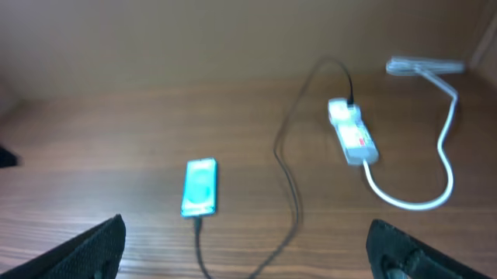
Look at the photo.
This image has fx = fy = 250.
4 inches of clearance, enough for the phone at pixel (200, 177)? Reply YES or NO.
YES.
